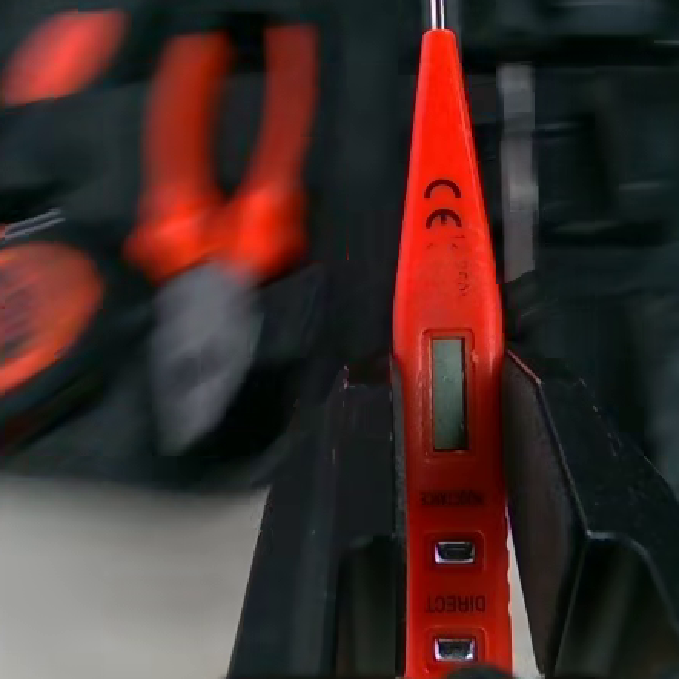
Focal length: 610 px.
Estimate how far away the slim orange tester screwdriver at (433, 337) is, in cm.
9.0
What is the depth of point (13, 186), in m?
0.187
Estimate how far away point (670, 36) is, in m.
0.204
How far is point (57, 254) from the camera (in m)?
0.175
